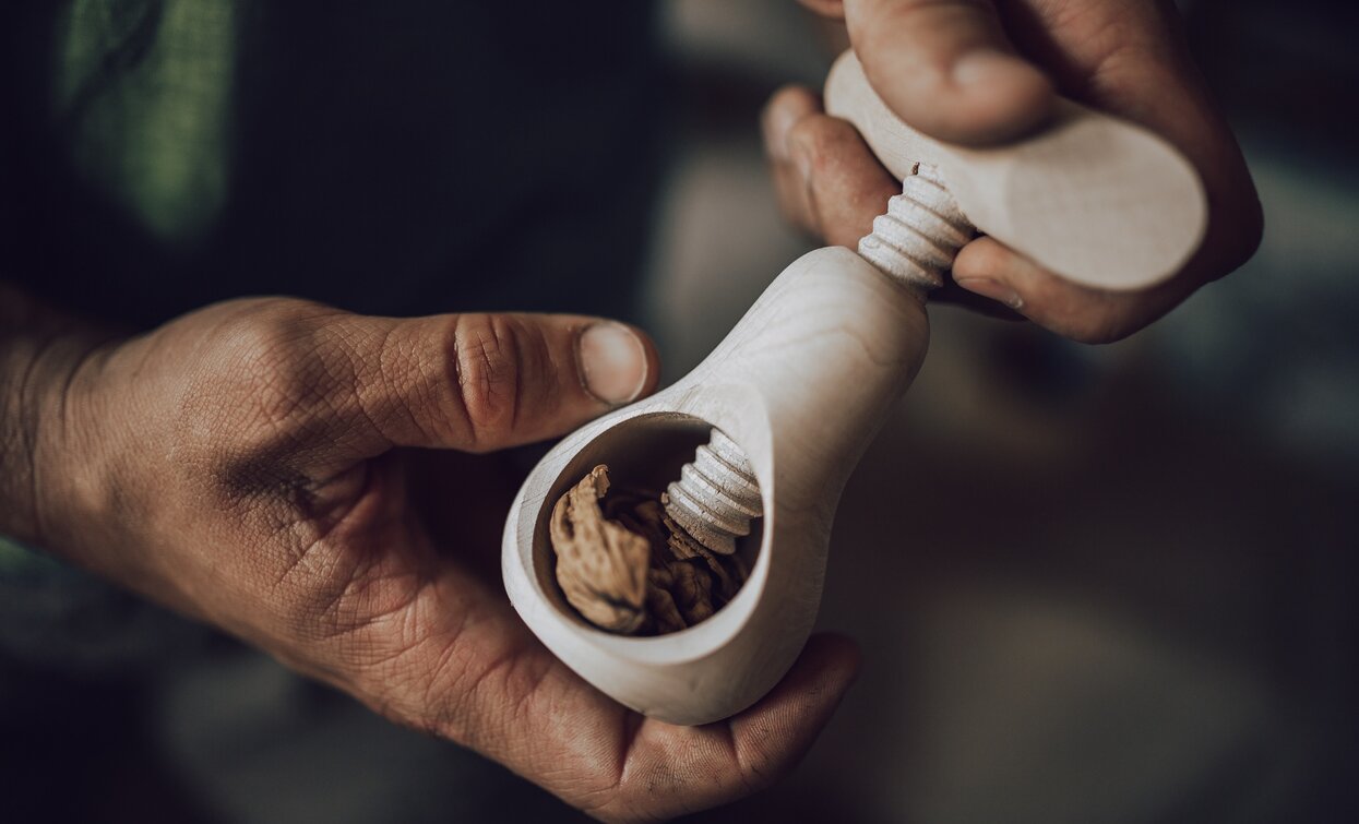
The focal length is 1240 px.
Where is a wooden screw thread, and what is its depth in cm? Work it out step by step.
Pixel: (897, 255)
Edge pixels: (688, 530), (946, 188)
Apparent size = √((946 - 688)² + (530 - 188)²) = 428 px
Actual size ≈ 10.0 cm
Depth = focal length × actual size / apparent size = 1240 × 10.0 / 428 = 29.0 cm
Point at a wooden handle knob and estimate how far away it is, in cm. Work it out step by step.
Pixel: (1052, 188)
Edge pixels: (826, 106), (1202, 239)
Apparent size = √((1202 - 826)² + (239 - 106)²) = 399 px
Actual size ≈ 8.2 cm
Depth = focal length × actual size / apparent size = 1240 × 8.2 / 399 = 25.5 cm
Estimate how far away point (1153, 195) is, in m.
0.249
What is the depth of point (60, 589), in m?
0.422
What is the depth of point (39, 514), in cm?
38.3
